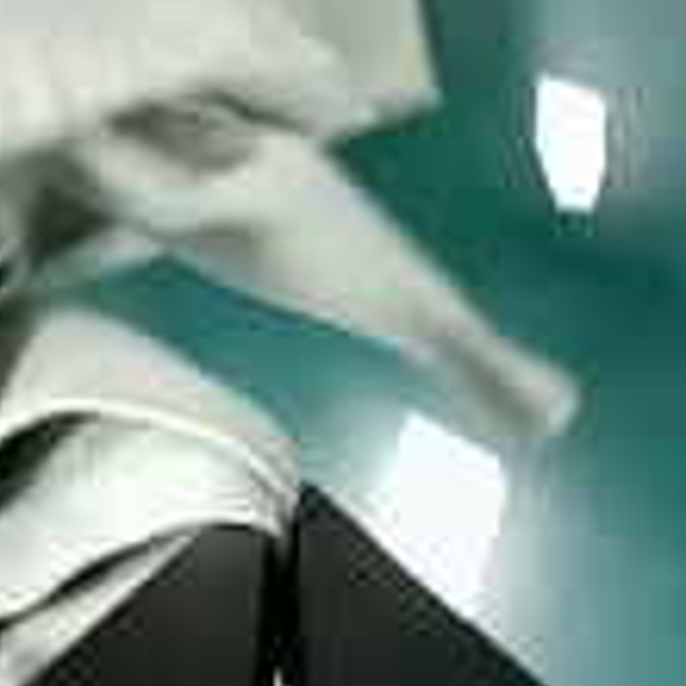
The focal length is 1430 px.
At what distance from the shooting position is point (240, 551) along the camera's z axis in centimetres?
14.5

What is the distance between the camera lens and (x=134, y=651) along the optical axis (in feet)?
0.39

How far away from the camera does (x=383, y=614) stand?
0.13 m

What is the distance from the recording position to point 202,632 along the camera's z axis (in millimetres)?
125

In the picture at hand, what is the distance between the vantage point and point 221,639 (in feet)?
0.41

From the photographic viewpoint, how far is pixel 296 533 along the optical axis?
0.495ft
